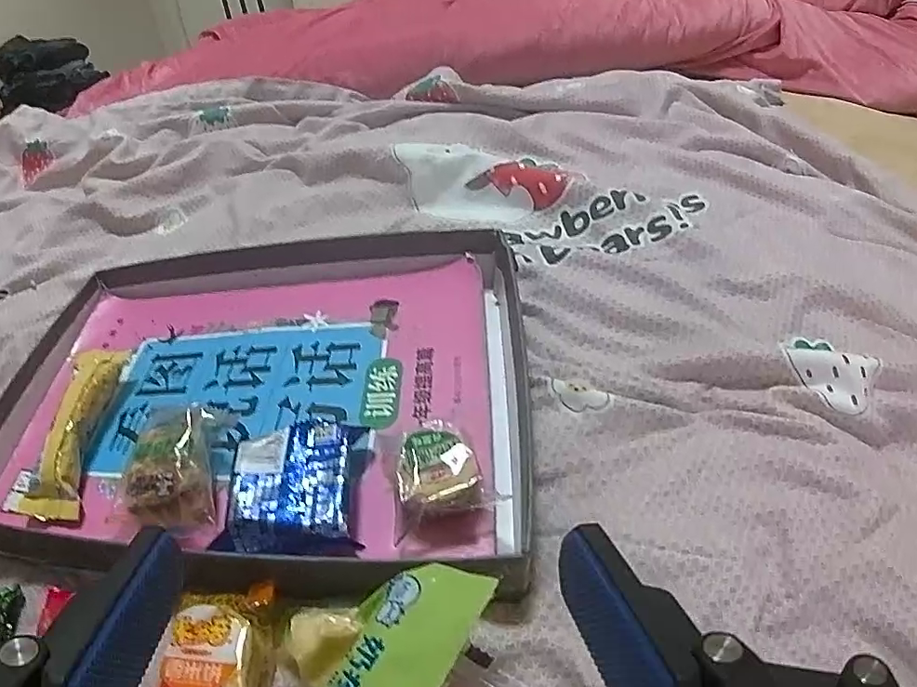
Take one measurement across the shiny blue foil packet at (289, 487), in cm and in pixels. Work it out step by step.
Physical span ≈ 5.3 cm
Edge pixels: (229, 482), (353, 493)
Apparent span = √((353 − 229)² + (493 − 482)²) = 124 px
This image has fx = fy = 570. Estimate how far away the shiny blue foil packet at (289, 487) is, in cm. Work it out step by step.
Distance from the camera = focal length × physical span / apparent span = 570 × 5.3 / 124 = 24.4 cm
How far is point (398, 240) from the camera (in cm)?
35.9
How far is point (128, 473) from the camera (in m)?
0.247
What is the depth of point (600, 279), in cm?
32.4
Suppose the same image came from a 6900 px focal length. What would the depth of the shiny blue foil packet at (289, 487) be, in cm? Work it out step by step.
Distance from the camera = focal length × physical span / apparent span = 6900 × 5.3 / 124 = 294.9 cm
